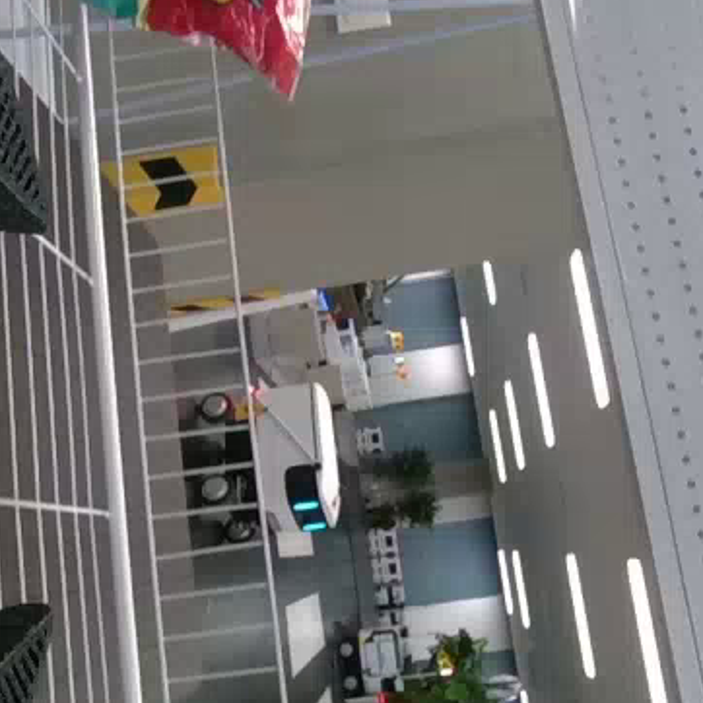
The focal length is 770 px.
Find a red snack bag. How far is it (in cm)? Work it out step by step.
Position in the image: (249, 0)
Opposite edges: (142, 14), (305, 25)
Size in the image = √((305 − 142)² + (25 − 14)²) = 163 px
Real size ≈ 11.1 cm
Depth = focal length × real size ÷ size in the image = 770 × 11.1 ÷ 163 = 52.4 cm
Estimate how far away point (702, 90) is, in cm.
53.1
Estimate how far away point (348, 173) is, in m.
1.72
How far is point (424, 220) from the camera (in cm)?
201.7
